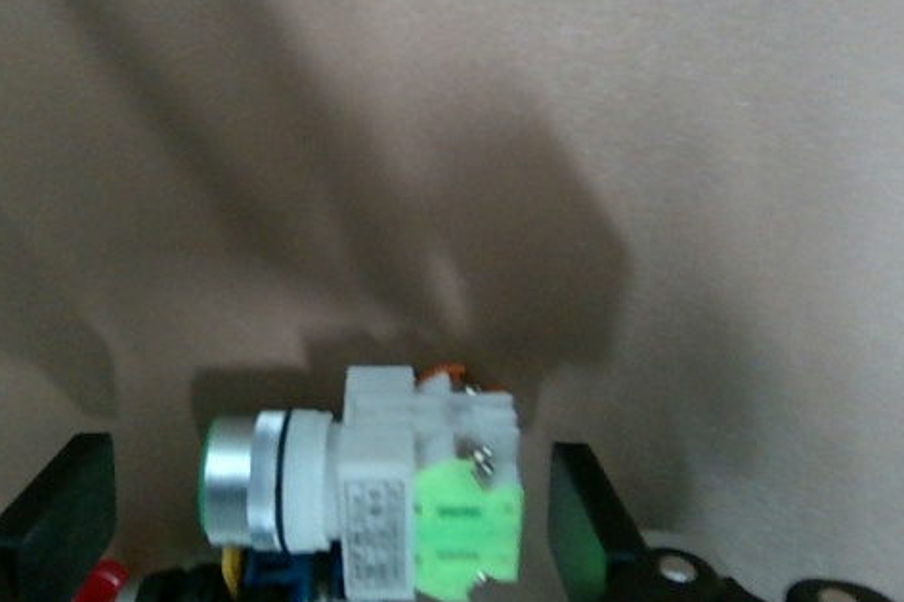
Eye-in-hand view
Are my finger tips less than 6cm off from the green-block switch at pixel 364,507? yes
